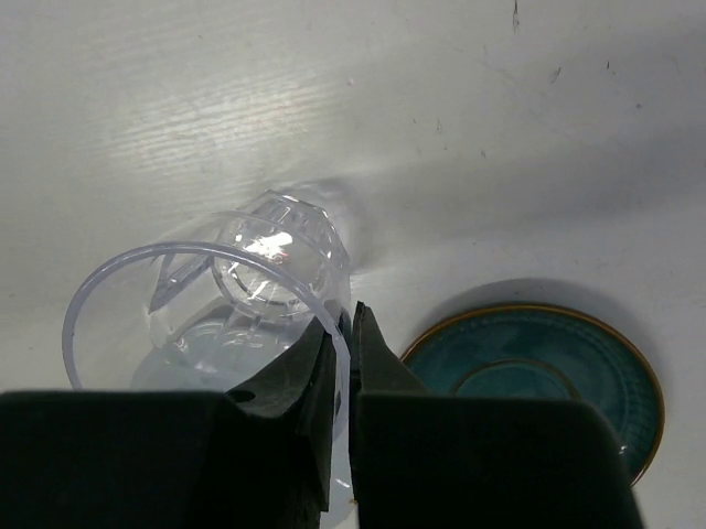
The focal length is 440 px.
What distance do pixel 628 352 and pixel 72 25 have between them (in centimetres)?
29.6

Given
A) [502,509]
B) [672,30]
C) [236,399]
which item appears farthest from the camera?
[672,30]

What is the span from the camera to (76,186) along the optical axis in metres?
0.22

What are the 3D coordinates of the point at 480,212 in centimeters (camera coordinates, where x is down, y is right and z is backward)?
(-2.3, 5.5, -19.9)

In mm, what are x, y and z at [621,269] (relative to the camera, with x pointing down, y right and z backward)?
(3, 121, -200)

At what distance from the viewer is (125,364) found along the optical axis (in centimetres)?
25.4

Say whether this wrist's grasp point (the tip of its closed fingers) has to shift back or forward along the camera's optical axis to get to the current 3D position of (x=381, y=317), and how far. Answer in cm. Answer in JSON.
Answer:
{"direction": "forward", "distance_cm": 7.5}

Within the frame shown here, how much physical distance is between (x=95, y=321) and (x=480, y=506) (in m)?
0.27

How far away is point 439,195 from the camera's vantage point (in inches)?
7.84

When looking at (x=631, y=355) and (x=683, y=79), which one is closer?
(x=683, y=79)

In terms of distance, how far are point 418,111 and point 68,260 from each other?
0.20m

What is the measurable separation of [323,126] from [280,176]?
32 millimetres

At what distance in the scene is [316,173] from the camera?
20.3 cm

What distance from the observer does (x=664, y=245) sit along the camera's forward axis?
0.19 metres

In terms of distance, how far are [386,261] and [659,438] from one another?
16.0 cm

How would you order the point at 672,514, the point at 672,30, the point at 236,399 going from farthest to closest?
the point at 672,514 > the point at 672,30 > the point at 236,399

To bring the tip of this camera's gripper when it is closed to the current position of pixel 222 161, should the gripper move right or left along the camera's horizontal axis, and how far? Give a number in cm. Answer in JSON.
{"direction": "left", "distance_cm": 6.1}

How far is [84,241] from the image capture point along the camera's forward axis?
232 millimetres

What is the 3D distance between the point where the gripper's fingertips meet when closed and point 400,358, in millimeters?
83

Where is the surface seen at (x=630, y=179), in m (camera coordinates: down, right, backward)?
(-0.036, 0.116, -0.186)

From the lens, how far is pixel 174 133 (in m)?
0.20

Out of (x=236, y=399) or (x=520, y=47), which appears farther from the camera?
(x=520, y=47)

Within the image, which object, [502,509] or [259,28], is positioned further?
[259,28]

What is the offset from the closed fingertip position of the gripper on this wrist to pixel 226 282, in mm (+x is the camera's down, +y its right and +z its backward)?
(-9, -57, -51)

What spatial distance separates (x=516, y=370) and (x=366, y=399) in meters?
0.20

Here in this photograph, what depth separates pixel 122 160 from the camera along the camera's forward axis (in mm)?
213

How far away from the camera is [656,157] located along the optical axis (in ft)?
0.60
